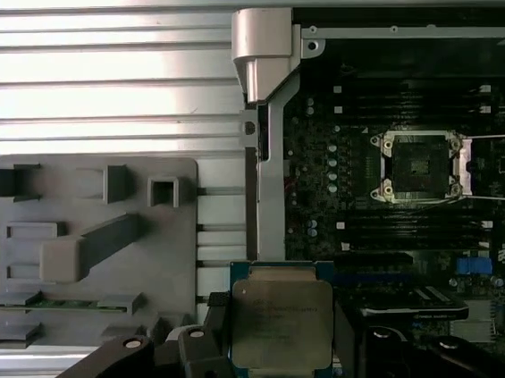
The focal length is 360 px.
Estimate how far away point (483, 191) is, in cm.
36.6
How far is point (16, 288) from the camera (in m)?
0.382
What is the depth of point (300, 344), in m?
0.148
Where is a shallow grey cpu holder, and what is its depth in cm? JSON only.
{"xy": [97, 230], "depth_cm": 29.1}
